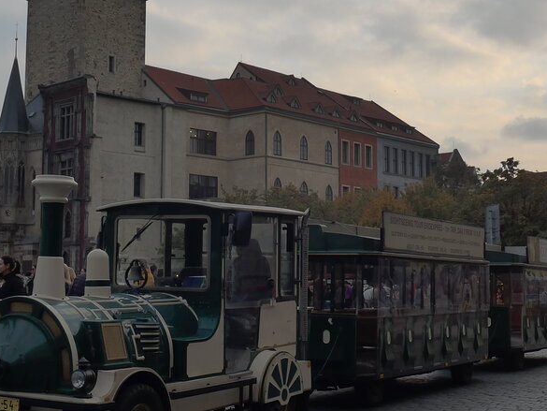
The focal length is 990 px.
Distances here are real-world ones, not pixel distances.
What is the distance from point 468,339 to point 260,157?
2197 inches

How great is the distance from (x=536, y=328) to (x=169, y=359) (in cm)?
1270

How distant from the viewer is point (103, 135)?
65474 mm

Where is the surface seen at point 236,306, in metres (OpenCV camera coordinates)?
(-0.38, 1.02, 10.08)

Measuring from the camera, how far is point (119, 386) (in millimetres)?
8176

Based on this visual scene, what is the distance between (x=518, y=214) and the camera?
2127 inches

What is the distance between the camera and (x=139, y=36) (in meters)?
71.6

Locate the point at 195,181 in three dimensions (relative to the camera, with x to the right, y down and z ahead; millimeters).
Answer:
(-5647, -1780, 71740)

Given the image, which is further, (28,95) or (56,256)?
(28,95)

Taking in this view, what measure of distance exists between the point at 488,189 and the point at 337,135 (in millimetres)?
24348

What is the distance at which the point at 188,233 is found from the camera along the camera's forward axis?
10.0 metres

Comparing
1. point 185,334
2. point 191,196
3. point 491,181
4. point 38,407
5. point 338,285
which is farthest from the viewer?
point 191,196

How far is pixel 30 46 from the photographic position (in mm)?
71368

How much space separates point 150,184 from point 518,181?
85.2ft

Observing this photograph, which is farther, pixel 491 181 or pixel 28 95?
pixel 28 95

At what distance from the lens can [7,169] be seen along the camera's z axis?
6898 cm

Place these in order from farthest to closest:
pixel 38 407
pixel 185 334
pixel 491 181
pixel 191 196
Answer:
pixel 191 196 > pixel 491 181 > pixel 185 334 > pixel 38 407

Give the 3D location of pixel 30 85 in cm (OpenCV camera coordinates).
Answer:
(-1757, -865, 7078)

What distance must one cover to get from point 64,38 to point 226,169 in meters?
15.3

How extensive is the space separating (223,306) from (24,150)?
6199cm

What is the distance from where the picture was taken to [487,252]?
65.2ft

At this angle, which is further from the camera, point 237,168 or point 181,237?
point 237,168

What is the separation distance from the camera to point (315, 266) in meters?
14.3
